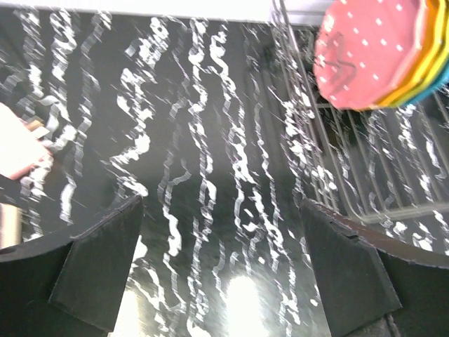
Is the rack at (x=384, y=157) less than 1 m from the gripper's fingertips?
Yes.
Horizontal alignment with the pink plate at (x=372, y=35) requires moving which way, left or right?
I'd say right.
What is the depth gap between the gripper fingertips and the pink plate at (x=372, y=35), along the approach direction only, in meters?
I'd say 0.321 m.
